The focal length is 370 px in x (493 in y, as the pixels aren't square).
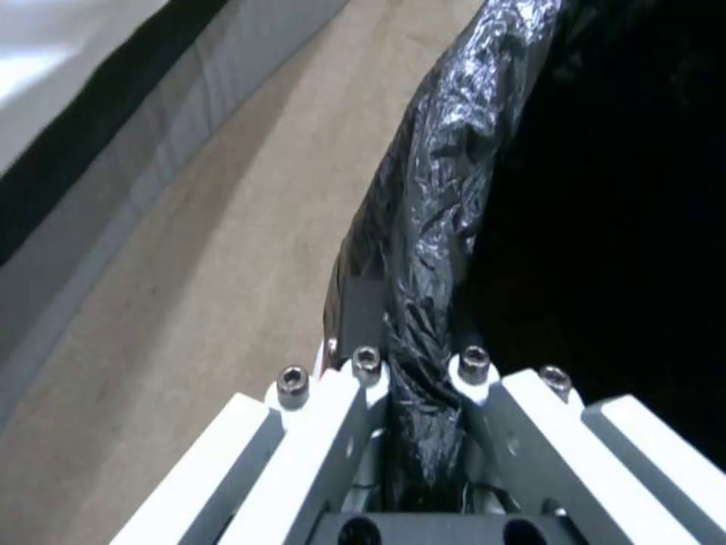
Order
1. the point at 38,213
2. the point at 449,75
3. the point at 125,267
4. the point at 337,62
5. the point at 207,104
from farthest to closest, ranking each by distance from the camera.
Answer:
1. the point at 337,62
2. the point at 207,104
3. the point at 125,267
4. the point at 38,213
5. the point at 449,75

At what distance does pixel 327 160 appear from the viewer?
0.726 metres

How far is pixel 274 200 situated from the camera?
675mm

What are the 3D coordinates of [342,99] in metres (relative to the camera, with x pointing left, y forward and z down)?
(0.047, 0.817, -0.286)

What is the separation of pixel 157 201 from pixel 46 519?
379 mm

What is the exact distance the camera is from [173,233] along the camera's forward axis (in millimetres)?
617

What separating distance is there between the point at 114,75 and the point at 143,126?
153 millimetres

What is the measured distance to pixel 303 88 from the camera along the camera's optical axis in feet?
2.730

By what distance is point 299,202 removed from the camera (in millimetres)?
673

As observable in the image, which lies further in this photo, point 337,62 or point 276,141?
point 337,62

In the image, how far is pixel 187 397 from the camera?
489mm

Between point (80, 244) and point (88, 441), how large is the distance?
20.5 cm

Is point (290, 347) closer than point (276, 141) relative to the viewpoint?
Yes

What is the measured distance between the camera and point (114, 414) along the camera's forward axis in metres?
0.469

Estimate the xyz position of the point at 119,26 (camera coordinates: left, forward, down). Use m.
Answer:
(0.257, 0.385, -0.194)

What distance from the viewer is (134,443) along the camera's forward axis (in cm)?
45.5

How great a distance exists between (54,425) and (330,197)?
1.528 feet

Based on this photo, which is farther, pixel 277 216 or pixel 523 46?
pixel 277 216

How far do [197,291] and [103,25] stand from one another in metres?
0.293

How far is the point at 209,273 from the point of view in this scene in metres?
0.587

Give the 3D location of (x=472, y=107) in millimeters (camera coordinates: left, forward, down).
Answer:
(-32, 110, -37)

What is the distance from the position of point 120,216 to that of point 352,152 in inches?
16.20

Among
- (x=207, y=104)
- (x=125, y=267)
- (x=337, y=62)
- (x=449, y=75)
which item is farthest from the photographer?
(x=337, y=62)
